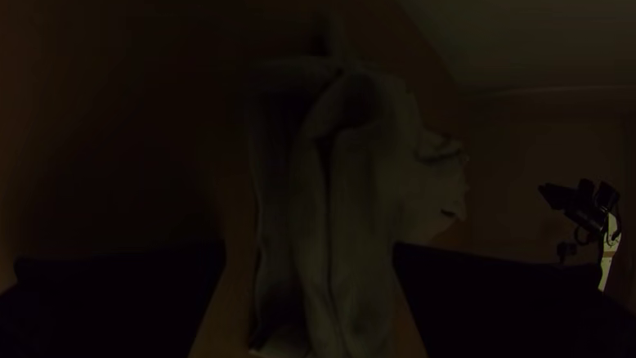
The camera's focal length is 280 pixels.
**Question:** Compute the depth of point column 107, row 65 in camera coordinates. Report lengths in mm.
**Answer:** 86 millimetres

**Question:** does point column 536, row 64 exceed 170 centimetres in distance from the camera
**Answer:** No

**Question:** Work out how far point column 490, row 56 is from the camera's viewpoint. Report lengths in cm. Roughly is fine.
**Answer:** 66 centimetres

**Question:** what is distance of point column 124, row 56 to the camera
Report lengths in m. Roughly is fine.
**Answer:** 0.09 metres

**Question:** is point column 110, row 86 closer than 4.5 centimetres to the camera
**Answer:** No

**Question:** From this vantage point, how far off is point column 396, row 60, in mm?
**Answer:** 330 millimetres

